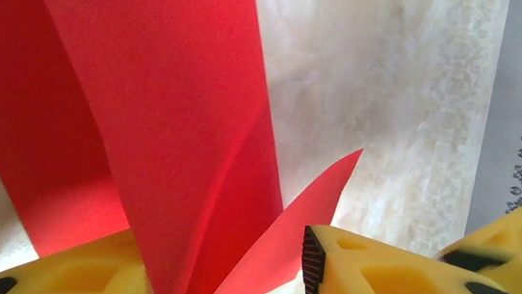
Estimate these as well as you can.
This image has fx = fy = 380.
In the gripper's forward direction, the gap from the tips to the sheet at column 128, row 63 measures 33 mm.
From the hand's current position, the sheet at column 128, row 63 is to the left.
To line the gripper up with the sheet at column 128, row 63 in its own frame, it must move 35 mm up.
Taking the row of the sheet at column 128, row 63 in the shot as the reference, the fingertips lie below it.
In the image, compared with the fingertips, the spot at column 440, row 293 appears lower.
